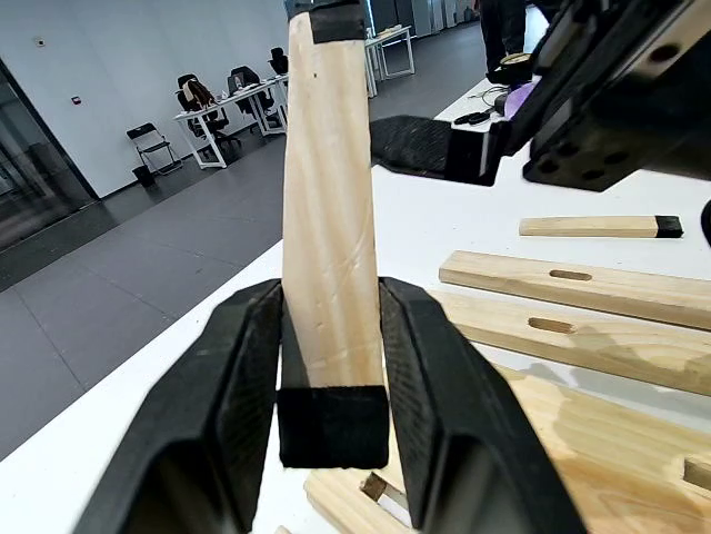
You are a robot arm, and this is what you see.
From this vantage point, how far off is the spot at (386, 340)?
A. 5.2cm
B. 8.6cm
B.

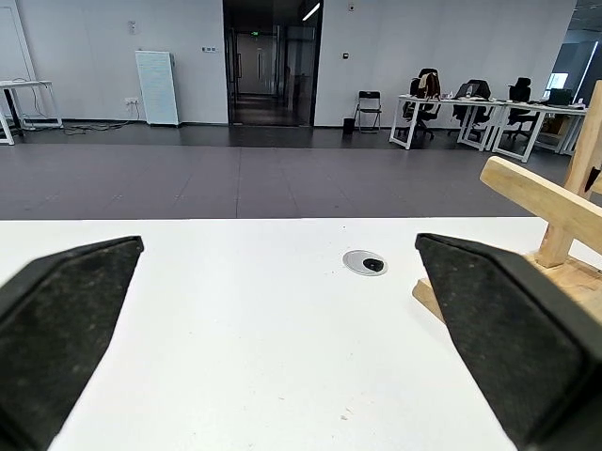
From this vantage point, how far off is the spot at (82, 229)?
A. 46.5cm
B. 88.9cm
A.

